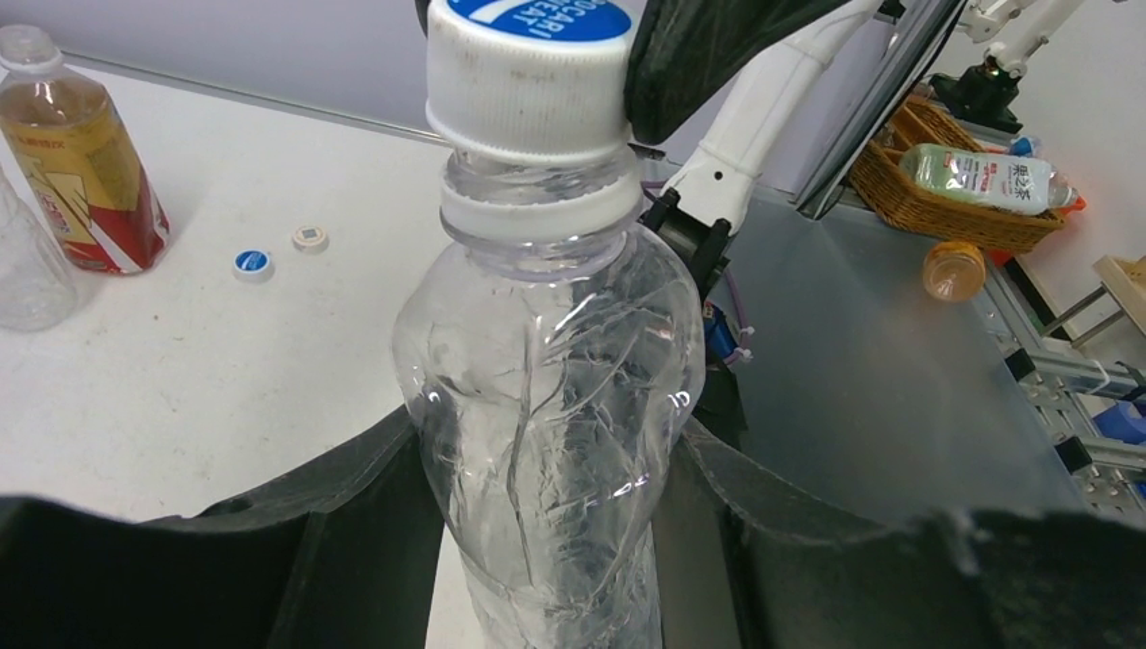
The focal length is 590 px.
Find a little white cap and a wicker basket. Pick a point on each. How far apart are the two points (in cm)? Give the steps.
Little white cap: pixel (527, 60), depth ≈ 6.8 cm
Wicker basket: pixel (916, 210), depth ≈ 79.4 cm
Offset across the image ≈ 49.9 cm
Depth offset = 79.4 − 6.8 = 72.6 cm
Total distance = √(offset across the image² + depth offset²) = √(49.9² + 72.6²) = 88.1 cm
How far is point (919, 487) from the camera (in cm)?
54.6
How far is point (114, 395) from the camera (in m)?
0.42
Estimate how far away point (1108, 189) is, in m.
2.02
